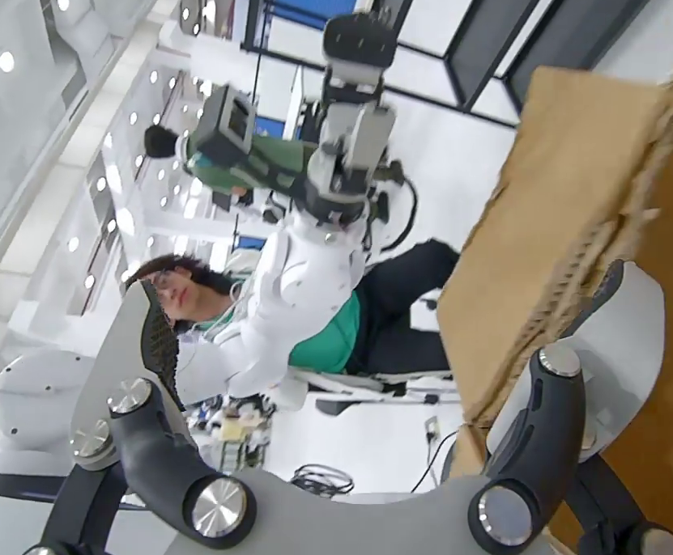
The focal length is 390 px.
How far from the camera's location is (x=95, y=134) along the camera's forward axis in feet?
14.83

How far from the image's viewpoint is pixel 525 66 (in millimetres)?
1406

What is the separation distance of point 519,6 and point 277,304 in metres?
1.10

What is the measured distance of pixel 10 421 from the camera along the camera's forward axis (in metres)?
0.45

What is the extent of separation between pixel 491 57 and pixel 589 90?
3.618 feet

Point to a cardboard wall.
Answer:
(528,252)

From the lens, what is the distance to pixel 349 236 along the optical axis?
0.37 m

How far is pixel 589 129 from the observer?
19.4cm

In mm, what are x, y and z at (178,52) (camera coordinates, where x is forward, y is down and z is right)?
(5042, -2926, -2140)

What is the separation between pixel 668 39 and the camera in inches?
35.81

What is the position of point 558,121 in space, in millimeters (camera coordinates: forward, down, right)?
(226, -97, 136)

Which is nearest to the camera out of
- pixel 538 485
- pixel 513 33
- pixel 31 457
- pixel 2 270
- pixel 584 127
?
pixel 538 485

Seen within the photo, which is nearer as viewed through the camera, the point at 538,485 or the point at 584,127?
the point at 538,485

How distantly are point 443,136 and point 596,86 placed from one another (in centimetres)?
212.9

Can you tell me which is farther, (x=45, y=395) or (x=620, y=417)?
(x=45, y=395)

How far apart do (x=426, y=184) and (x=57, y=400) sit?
211.3 centimetres

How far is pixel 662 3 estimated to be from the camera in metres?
0.94

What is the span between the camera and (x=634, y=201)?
6.46 inches
